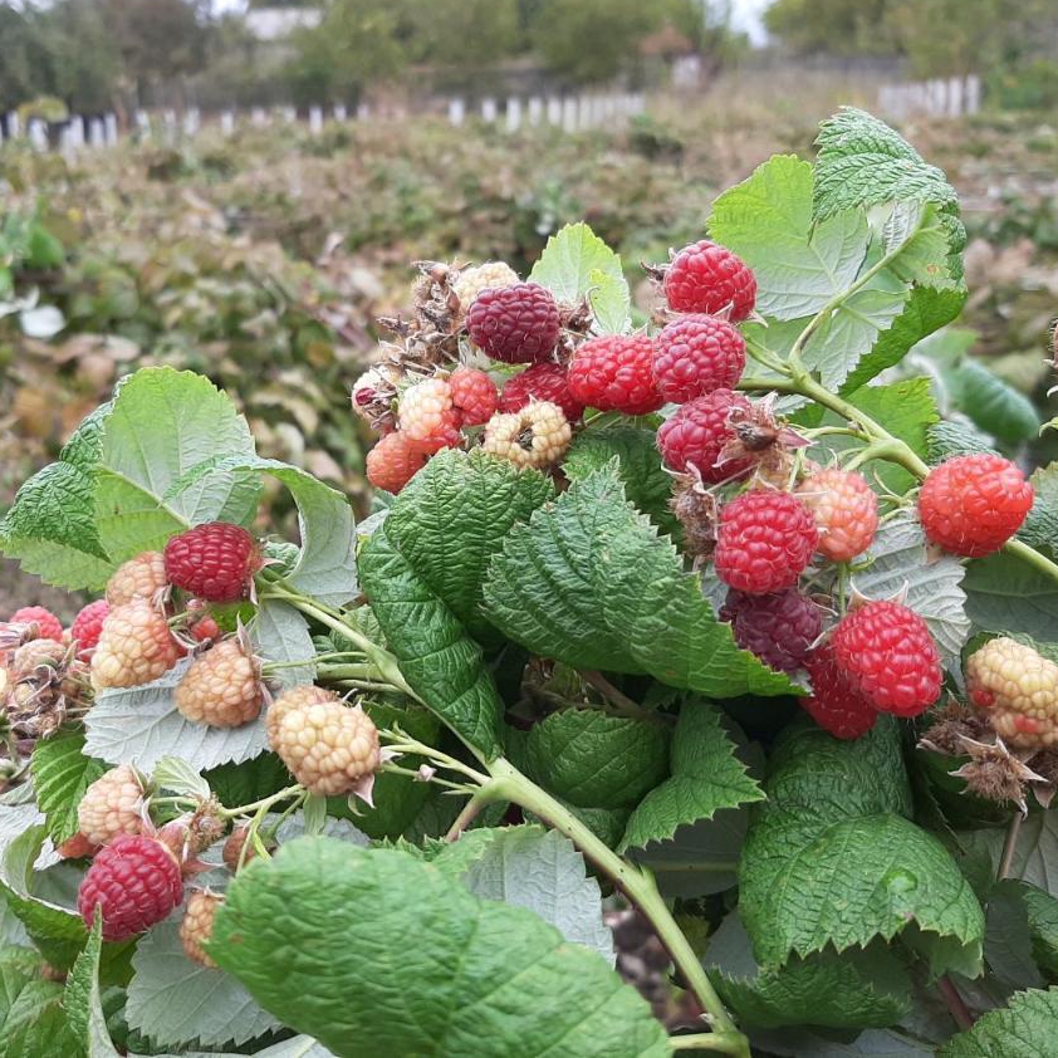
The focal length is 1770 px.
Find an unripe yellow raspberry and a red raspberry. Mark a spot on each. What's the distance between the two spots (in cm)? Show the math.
Unripe yellow raspberry: at (1024, 694), depth ≈ 30.9 cm
Red raspberry: at (974, 503), depth ≈ 31.6 cm
Difference in the image plane ≈ 3.4 cm
Depth difference = 31.6 - 30.9 = 0.7 cm
Total distance = sqrt(difference in the image plane^2 + depth difference^2) = sqrt(3.4^2 + 0.7^2) = 3.5 cm
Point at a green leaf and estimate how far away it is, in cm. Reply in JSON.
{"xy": [613, 598], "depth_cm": 30.9}
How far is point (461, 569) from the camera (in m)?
0.335
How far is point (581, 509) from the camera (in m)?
0.318
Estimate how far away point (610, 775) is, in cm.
32.9
